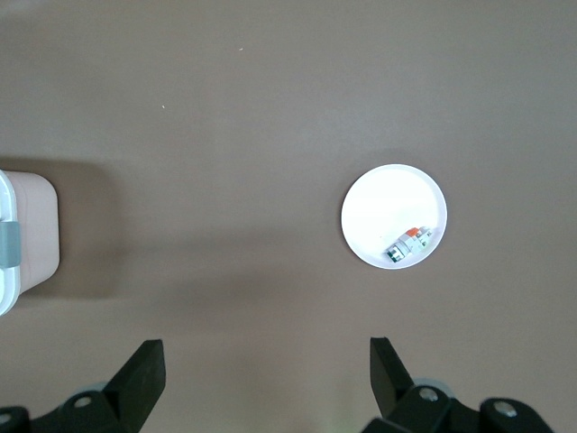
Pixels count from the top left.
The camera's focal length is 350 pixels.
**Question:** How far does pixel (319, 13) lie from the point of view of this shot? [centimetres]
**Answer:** 57.9 cm

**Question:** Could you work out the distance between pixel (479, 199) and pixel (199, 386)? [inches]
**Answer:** 24.6 in

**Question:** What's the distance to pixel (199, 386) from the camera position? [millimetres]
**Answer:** 670 mm

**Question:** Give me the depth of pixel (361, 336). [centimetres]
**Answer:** 65.2 cm

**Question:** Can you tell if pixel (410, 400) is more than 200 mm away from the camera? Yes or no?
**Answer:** no

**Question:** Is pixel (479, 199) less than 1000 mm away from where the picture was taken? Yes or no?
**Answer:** yes

